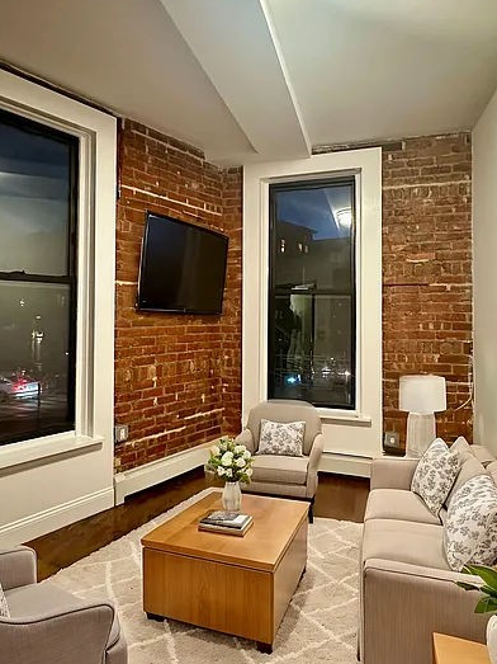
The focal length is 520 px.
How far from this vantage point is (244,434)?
14.5 feet

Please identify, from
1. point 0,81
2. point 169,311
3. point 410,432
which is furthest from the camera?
point 169,311

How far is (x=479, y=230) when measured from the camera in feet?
14.4

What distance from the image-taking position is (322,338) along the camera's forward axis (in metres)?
5.44

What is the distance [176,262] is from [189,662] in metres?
3.36

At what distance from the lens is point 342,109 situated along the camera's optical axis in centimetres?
426

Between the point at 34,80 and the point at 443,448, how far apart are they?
3.75 m

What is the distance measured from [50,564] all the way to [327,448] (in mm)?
2890

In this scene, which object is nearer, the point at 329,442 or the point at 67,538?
the point at 67,538

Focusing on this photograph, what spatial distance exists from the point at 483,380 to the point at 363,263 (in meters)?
1.59

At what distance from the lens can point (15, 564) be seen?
7.02ft

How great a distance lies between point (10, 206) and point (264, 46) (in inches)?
82.7

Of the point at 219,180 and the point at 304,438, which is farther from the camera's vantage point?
the point at 219,180

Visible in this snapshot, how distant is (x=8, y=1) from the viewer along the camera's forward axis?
266 cm

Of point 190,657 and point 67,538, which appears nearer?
point 190,657

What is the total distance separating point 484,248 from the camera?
417 centimetres

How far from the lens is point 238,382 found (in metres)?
5.67

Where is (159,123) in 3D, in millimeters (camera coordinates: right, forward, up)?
(-807, 4558, 1875)

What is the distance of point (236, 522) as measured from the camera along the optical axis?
2.78 metres

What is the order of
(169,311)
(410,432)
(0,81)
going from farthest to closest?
(169,311)
(410,432)
(0,81)

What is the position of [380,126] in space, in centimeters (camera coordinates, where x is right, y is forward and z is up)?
(119, 464, 186)

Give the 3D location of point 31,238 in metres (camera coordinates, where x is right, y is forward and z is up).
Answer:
(-1.64, 3.83, 0.71)

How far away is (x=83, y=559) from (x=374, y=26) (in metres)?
3.67
